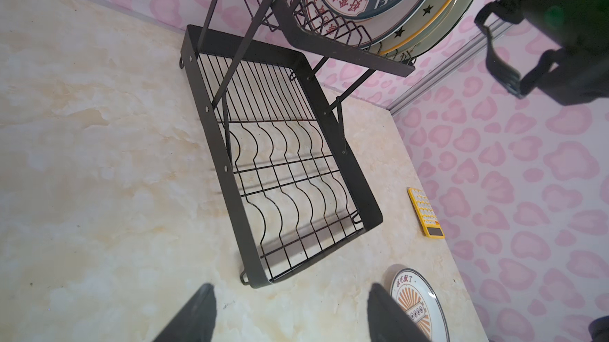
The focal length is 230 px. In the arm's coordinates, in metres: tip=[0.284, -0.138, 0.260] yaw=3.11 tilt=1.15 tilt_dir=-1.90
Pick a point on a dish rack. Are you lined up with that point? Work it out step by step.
Dish rack: at (299, 200)
Where the gripper would land if it went straight down: (169, 322)
Gap right in the picture ~ 0.176 m
Gap up in the picture ~ 0.181 m
Picture right, in the arm's axes = (cos(yaw), sin(yaw)) = (cos(3.11), sin(3.11)) = (-1.000, 0.032)
Picture up, in the arm's axes = (-sin(yaw), cos(yaw)) = (-0.032, -1.000)
Move = gap right * picture right + gap up * picture up = 0.176 * (-1.000, 0.032) + 0.181 * (-0.032, -1.000) = (-0.182, -0.175) m
Goal = tip + move = (0.284, -0.138) + (-0.182, -0.175) = (0.102, -0.313) m
Distance to move = sqrt((-0.182)**2 + (-0.175)**2) = 0.252 m
Lined up (within 0.02 m)? 0.252 >= 0.02, so no
